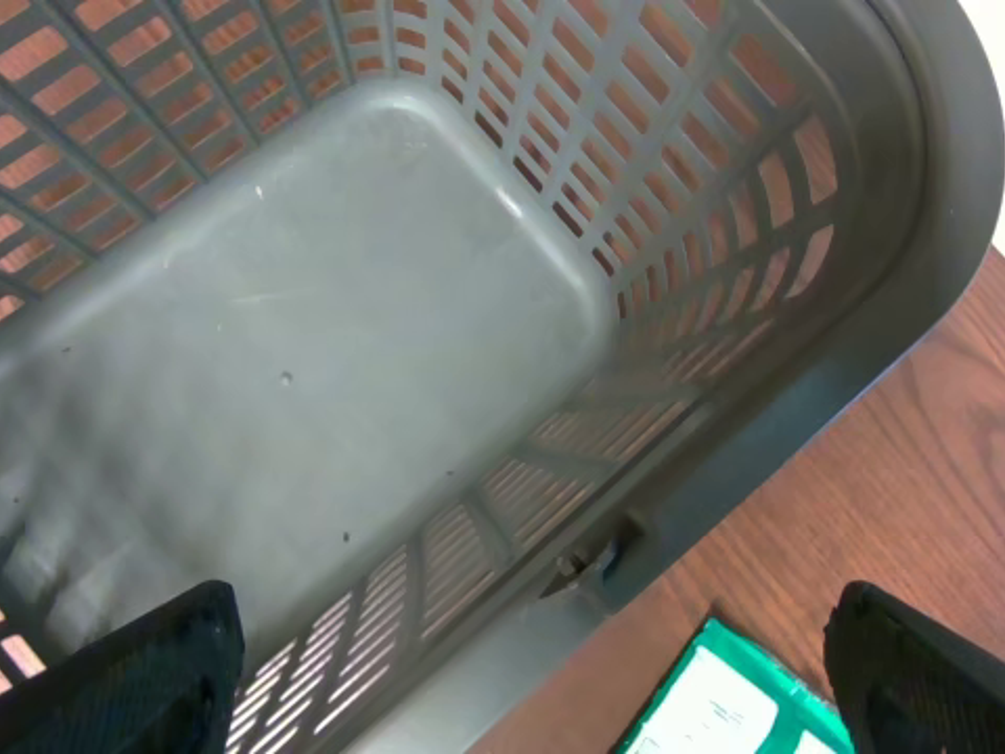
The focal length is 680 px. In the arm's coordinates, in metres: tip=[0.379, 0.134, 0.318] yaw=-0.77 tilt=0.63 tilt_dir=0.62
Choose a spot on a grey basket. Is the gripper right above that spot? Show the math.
Grey basket: pixel (325, 390)
Where the gripper would land: (460, 520)
Error right in the image ≈ -0.082 m
Error up in the image ≈ 0.076 m
Image right, in the arm's axes = (cos(yaw), sin(yaw)) = (cos(-0.77), sin(-0.77)) = (0.718, -0.696)
Image up, in the arm's axes = (-sin(yaw), cos(yaw)) = (0.696, 0.718)
Move = error right × image right + error up × image up = -0.082 × (0.718, -0.696) + 0.076 × (0.696, 0.718) = (-0.006, 0.112) m
New position = tip + move = (0.379, 0.134) + (-0.006, 0.112) = (0.373, 0.246) m
Distance to move = √((-0.006)² + 0.112²) = 0.112 m
Lined up (within 0.02 m)? 0.112 ≥ 0.02, so no
